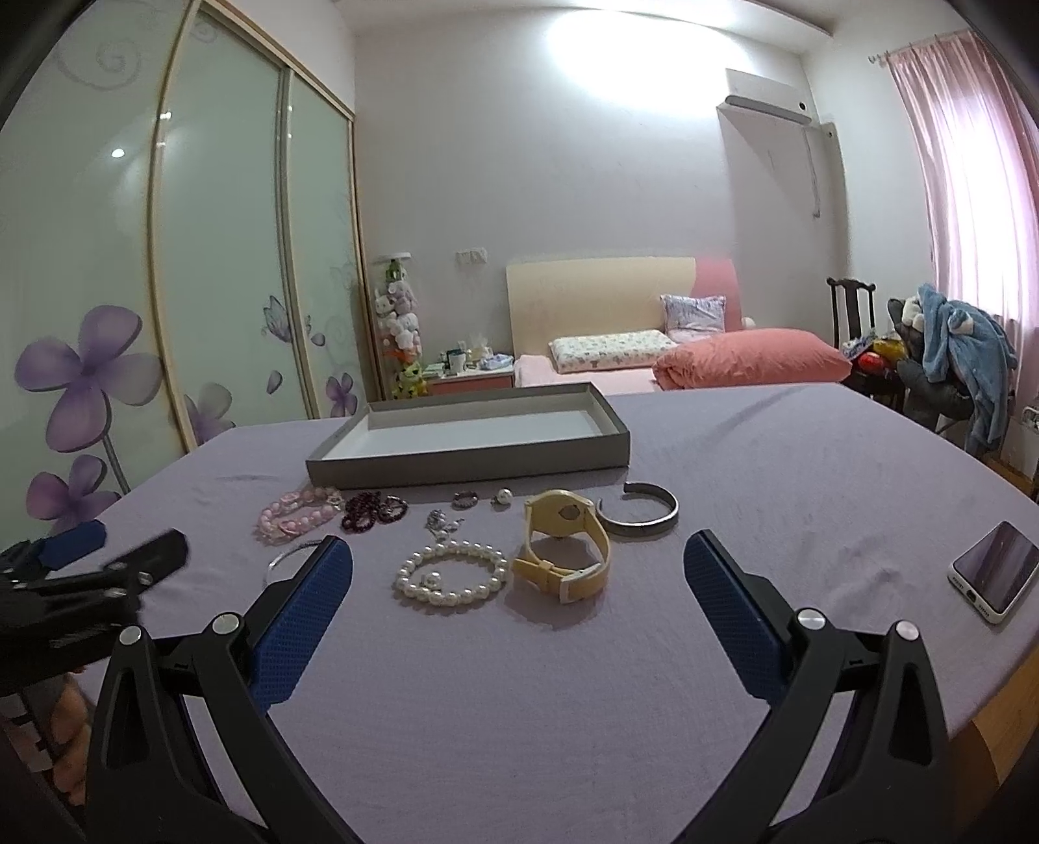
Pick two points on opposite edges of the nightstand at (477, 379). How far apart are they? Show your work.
Actual span ≈ 47.6 cm
Opposite edges: (427, 385), (512, 375)
Span in the image = √((512 − 427)² + (385 − 375)²) = 86 px
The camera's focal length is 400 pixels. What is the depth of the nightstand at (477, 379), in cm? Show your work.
Depth = focal length × actual span ÷ span in the image = 400 × 47.6 ÷ 86 = 221.4 cm
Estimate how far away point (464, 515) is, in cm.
32.1
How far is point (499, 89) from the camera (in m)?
1.89
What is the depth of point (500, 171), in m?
2.08
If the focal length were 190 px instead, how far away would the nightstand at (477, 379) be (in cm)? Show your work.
Depth = focal length × actual span ÷ span in the image = 190 × 47.6 ÷ 86 = 105.2 cm
